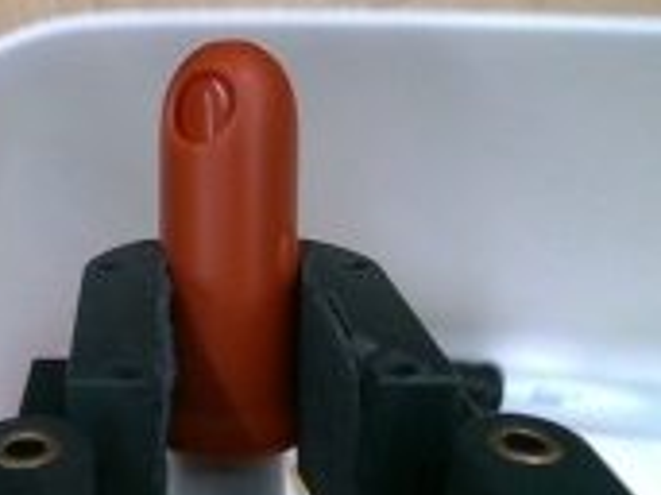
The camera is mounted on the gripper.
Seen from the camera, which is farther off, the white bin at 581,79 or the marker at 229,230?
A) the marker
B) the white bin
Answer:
B)
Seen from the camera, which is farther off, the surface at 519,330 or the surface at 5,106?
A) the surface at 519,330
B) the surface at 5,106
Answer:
A)
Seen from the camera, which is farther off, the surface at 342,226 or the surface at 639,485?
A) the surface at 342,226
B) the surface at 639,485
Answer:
B)
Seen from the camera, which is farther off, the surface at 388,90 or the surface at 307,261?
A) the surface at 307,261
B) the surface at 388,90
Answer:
B)
